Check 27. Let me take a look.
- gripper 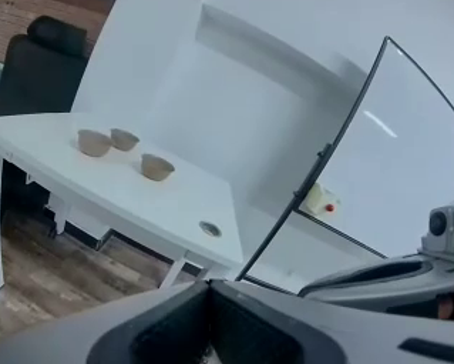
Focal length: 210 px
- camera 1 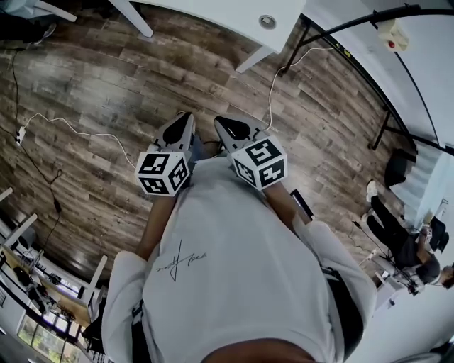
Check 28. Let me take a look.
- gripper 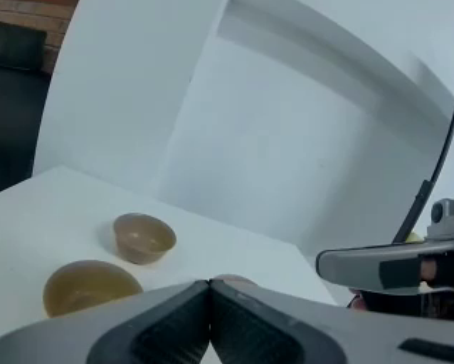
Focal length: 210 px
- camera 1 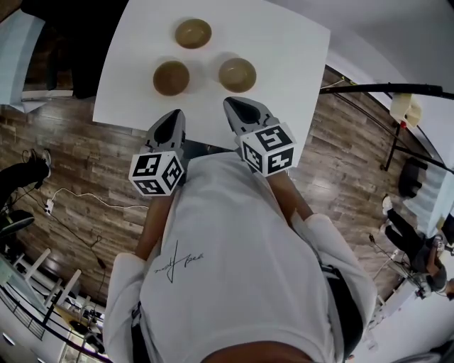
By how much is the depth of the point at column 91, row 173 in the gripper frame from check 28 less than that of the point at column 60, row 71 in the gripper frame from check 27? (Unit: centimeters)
33.3 cm

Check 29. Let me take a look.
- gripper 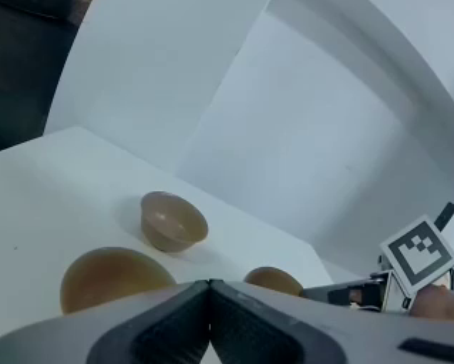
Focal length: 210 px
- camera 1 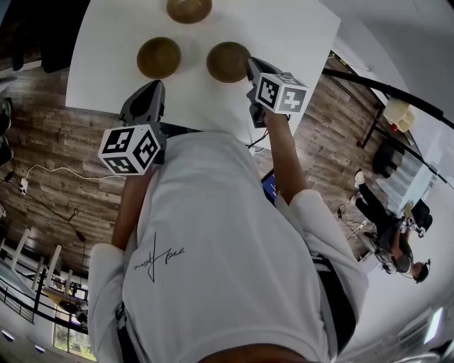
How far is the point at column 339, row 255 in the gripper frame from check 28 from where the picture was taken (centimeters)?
15.0 cm

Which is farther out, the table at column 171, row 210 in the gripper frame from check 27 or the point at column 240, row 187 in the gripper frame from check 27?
The point at column 240, row 187 in the gripper frame from check 27

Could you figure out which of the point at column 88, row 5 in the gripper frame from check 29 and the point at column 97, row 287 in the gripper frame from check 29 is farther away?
The point at column 88, row 5 in the gripper frame from check 29

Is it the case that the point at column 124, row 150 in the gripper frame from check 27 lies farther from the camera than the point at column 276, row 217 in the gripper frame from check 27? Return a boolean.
False

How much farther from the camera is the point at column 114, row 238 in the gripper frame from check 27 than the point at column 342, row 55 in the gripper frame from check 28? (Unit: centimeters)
55.5 cm

